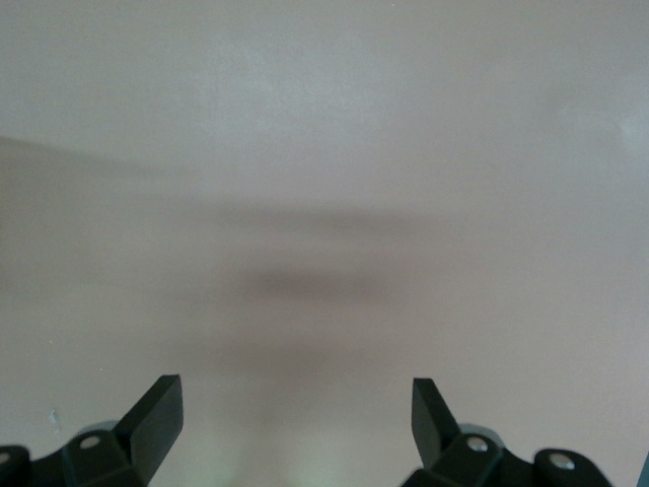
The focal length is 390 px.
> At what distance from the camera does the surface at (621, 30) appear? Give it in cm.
~50.3cm
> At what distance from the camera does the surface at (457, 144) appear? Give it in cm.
~52.3cm
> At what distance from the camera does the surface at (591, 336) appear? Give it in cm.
~61.3cm
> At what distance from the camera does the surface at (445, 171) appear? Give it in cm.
~53.1cm
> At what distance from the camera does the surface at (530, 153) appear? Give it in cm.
~53.4cm
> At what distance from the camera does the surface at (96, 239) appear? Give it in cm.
~51.8cm
